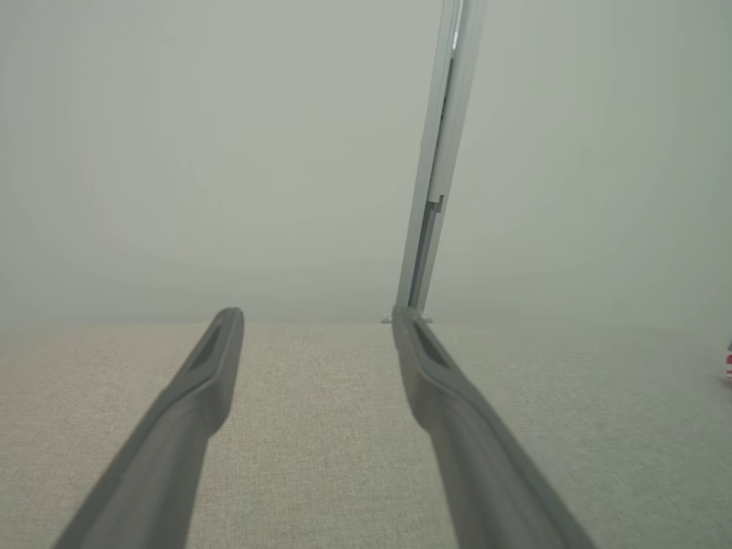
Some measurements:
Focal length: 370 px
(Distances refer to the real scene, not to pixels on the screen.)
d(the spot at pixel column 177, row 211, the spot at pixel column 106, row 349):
332 millimeters
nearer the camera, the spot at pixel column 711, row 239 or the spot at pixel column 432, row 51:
the spot at pixel column 432, row 51
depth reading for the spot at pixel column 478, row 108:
709 millimeters
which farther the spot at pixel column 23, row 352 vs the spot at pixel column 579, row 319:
the spot at pixel column 579, row 319
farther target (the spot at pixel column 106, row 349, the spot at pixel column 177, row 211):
the spot at pixel column 177, row 211
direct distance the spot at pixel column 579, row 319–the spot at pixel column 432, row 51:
688 millimeters
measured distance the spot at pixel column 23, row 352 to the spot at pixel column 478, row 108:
771 millimeters
